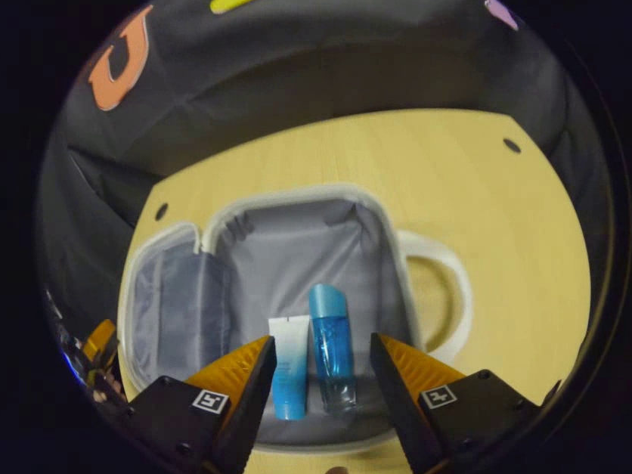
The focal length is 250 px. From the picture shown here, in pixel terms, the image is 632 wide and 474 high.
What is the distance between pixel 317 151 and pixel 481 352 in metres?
0.43

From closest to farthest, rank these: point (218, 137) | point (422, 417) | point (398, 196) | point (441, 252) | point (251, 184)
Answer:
point (422, 417) → point (441, 252) → point (398, 196) → point (251, 184) → point (218, 137)

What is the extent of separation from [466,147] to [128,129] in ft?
2.46

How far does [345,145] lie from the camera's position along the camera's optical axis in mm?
420

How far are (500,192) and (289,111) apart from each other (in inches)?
18.63

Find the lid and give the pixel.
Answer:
[170,312]

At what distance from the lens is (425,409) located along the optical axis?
59 mm

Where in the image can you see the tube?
[289,372]

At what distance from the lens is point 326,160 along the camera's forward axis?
0.41 metres

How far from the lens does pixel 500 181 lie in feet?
1.05

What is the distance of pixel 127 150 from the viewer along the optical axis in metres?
0.48

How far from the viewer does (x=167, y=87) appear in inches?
15.17

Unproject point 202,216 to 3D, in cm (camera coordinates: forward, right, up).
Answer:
(41.9, -20.5, 4.5)

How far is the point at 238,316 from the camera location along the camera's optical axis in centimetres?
27.8

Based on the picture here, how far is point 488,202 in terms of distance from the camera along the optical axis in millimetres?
306

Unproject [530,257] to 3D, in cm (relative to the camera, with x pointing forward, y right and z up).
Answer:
(24.8, 29.7, -2.6)

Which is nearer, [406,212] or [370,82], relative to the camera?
[406,212]

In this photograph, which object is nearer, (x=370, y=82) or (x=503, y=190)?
(x=503, y=190)

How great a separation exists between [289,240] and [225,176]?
259 millimetres
